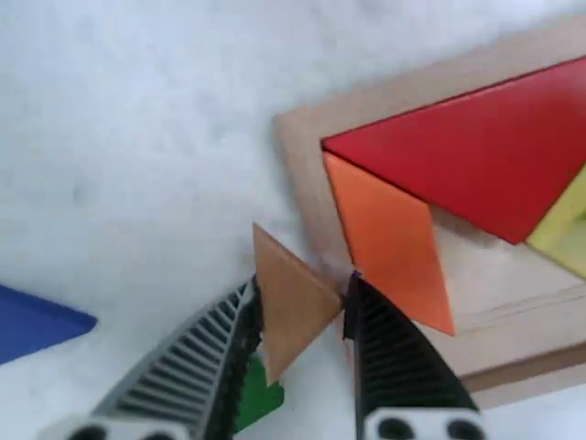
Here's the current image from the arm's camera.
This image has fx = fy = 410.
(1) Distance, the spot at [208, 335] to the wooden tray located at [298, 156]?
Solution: about 5.5cm
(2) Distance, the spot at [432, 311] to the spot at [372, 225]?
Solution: about 3.6cm
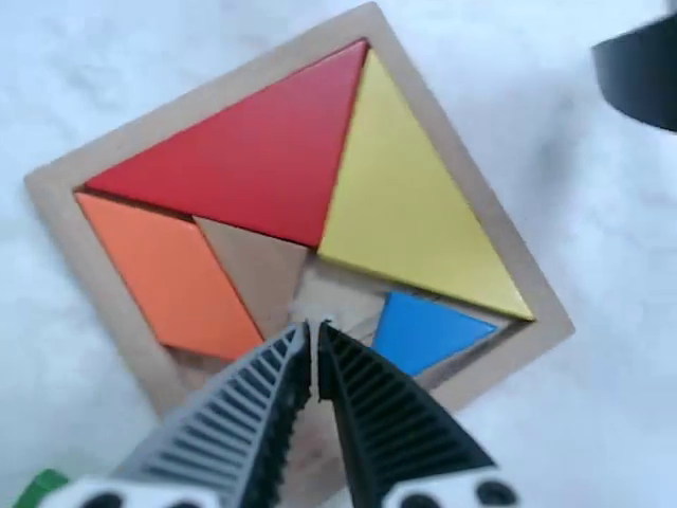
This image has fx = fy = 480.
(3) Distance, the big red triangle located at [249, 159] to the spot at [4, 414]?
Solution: about 10.0cm
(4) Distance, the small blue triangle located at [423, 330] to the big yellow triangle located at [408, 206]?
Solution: about 3.8cm
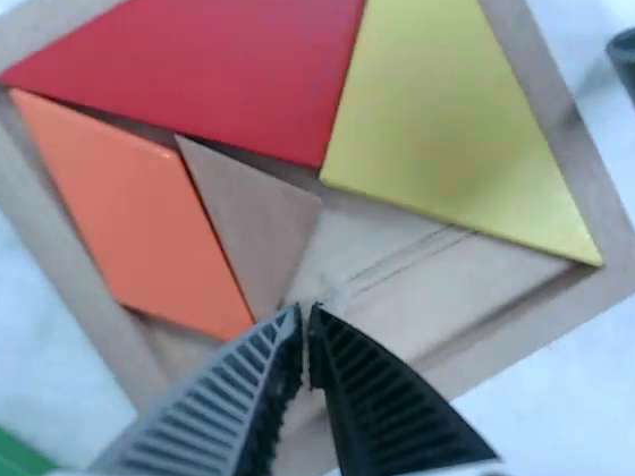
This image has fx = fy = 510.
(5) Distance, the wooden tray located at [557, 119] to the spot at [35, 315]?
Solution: about 12.7cm
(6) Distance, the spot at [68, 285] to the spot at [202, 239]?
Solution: about 3.4cm
